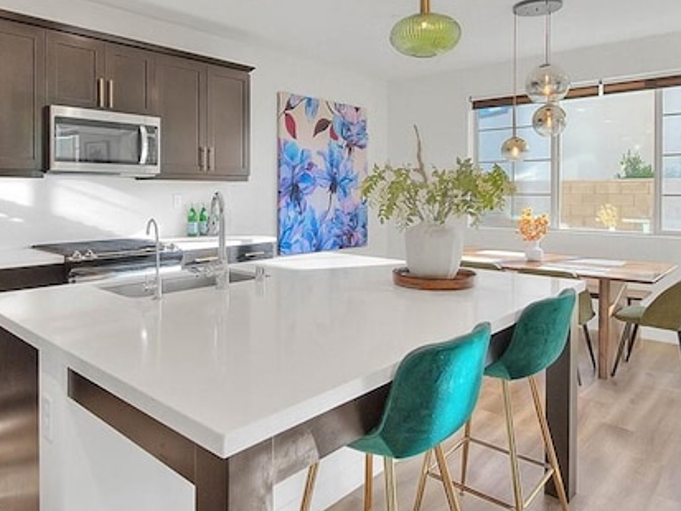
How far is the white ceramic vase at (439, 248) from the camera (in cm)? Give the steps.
Opposite edges: (404, 248), (463, 248)
Actual span ≈ 23.5 cm
Span in the image = 463 - 404 = 59 px
Focal length ≈ 520 px
Depth = focal length · actual span / span in the image = 520 · 23.5 / 59 = 207.1 cm
